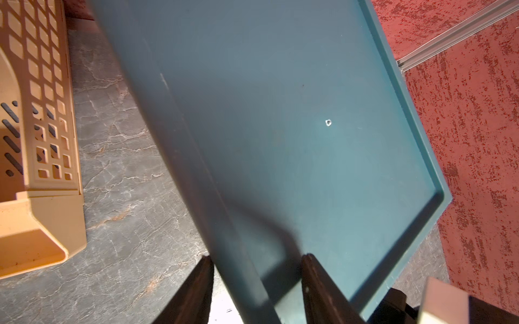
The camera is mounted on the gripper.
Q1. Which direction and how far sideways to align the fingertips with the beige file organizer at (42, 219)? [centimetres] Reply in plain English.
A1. Lining my fingers up with the beige file organizer at (42, 219) takes a sideways move of 19.1 cm to the left.

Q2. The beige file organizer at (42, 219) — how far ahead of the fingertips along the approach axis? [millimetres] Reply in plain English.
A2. The approach-axis offset between the TCP and the beige file organizer at (42, 219) is 60 mm.

